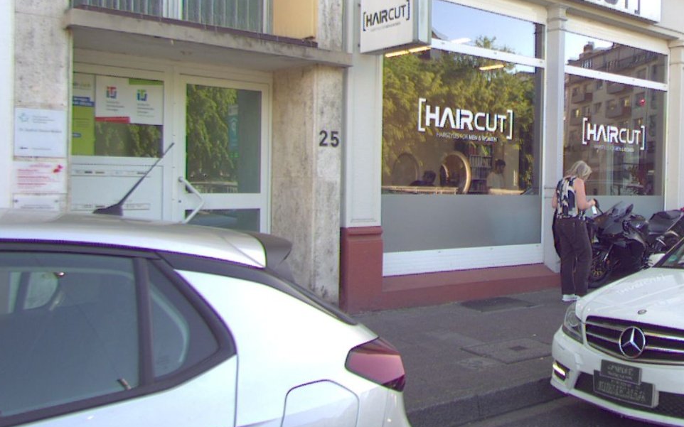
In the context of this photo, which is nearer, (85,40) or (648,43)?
(85,40)

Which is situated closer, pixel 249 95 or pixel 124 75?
pixel 124 75

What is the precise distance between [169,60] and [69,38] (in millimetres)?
928

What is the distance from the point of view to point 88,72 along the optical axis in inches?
267

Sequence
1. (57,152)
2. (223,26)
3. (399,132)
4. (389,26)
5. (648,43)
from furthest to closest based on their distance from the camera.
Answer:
(399,132) → (648,43) → (389,26) → (223,26) → (57,152)

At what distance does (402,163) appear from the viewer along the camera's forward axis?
14071 mm

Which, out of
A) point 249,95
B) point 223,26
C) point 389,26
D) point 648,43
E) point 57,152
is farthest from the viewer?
point 648,43

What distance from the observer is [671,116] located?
10.6 m

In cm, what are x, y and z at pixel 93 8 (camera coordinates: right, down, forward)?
(-186, -151, 568)

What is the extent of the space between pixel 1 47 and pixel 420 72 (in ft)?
31.4

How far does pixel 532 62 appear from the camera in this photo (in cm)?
901

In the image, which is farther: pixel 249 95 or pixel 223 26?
pixel 249 95

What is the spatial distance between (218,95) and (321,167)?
2.53 metres

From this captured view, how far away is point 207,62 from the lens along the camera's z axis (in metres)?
7.33

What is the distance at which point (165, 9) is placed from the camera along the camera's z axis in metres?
7.12

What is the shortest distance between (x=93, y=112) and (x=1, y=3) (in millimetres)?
1359

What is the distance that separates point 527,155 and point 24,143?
584 cm

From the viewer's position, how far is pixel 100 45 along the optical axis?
22.2 ft

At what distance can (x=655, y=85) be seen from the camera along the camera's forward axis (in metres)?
10.4

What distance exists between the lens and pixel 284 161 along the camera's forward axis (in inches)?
298

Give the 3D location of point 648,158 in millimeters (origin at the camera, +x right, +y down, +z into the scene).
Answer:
(4984, -849, 10864)

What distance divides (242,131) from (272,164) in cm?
88

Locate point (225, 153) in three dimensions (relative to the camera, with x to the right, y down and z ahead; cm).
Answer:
(-137, -71, 883)
